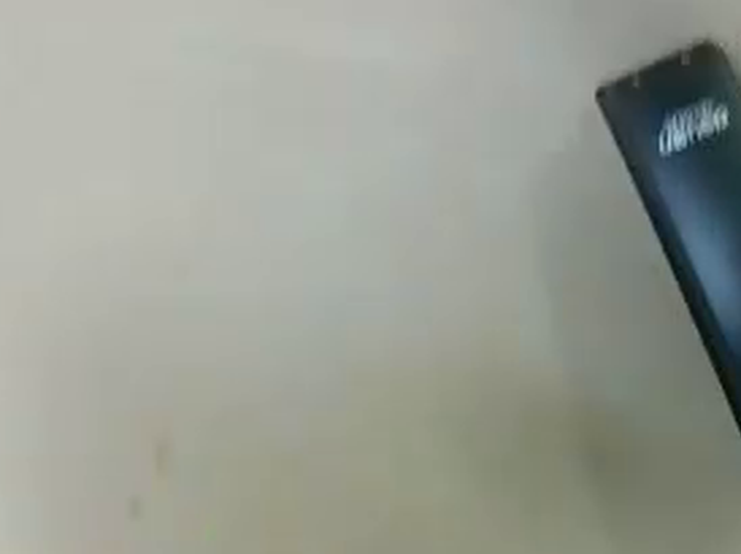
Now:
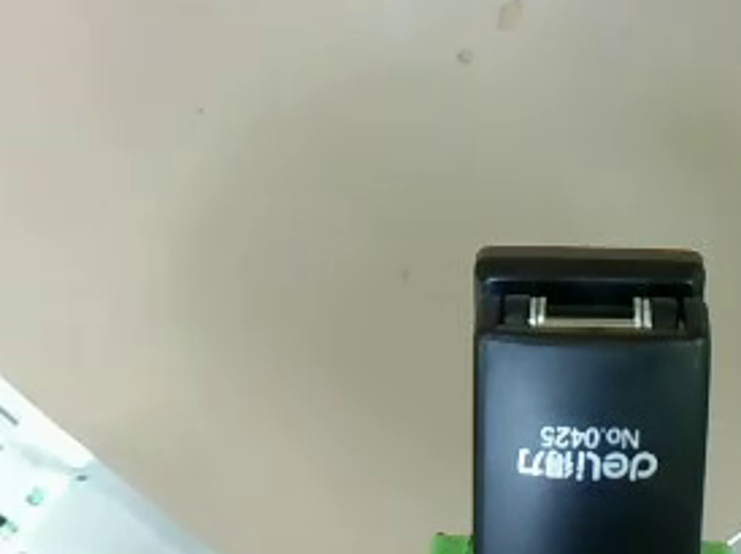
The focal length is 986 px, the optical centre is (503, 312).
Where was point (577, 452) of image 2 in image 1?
moved
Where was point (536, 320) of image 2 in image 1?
moved
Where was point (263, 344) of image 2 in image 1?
out of view
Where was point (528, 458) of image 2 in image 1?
moved
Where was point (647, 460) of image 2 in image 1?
moved
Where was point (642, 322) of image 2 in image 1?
moved
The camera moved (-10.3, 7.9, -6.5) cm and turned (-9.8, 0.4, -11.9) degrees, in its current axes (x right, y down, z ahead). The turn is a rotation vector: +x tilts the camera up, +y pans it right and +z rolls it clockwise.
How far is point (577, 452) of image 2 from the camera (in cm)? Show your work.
Match in image 1: it moved, so can't triangulate
Estimated depth ~ 10.4 cm
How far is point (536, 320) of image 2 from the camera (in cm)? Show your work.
Match in image 1: it moved, so can't triangulate
Estimated depth ~ 10.7 cm
